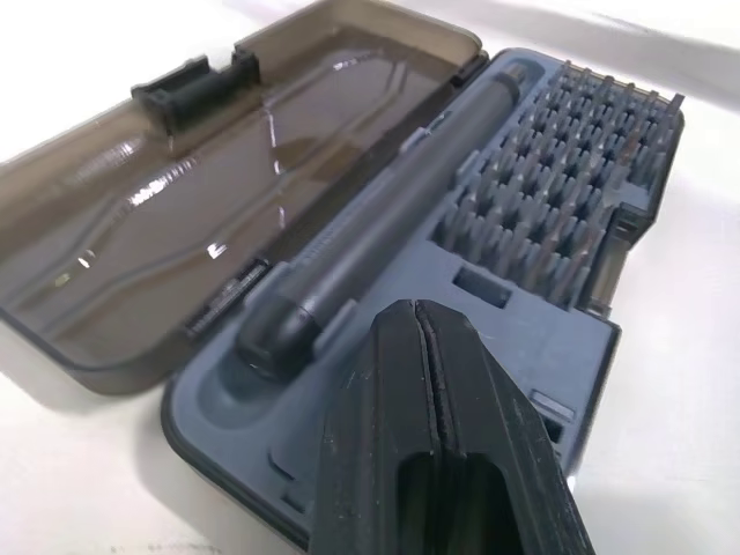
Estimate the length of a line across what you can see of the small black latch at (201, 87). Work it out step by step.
Real span ≈ 4.9 cm
Opposite edges: (149, 112), (258, 60)
Apparent span = sqrt((258 - 149)^2 + (112 - 60)^2) = 121 px
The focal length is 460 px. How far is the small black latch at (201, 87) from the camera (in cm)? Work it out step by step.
Distance = focal length * real span / apparent span = 460 * 4.9 / 121 = 18.6 cm
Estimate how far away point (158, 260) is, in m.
0.133
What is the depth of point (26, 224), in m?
0.136
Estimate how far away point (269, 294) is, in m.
0.104
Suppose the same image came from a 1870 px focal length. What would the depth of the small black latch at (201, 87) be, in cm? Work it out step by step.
Distance = focal length * real span / apparent span = 1870 * 4.9 / 121 = 75.7 cm
